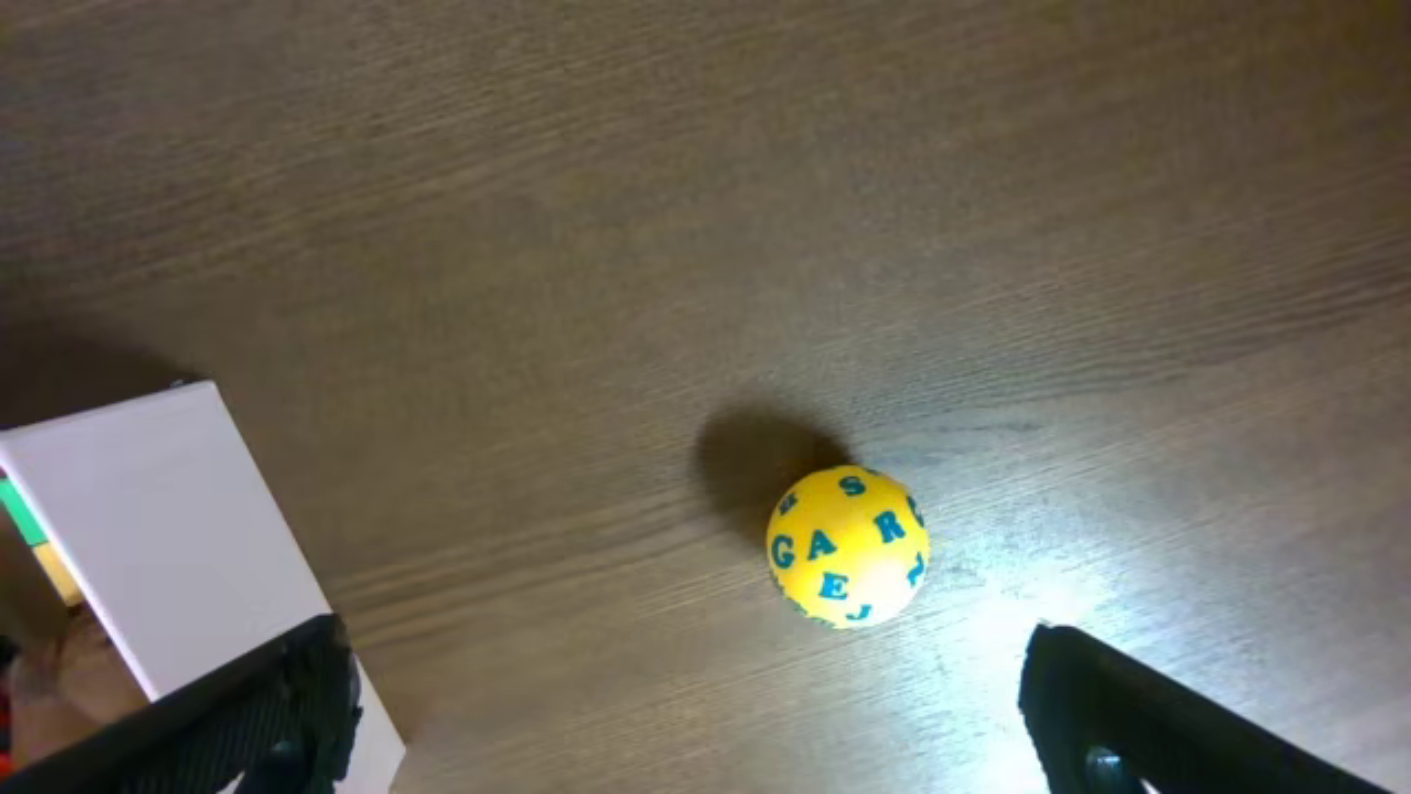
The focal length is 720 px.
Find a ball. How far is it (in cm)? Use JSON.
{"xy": [845, 539], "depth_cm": 26.6}
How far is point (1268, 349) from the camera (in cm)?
33.8
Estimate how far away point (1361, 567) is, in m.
0.363
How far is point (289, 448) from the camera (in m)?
0.298
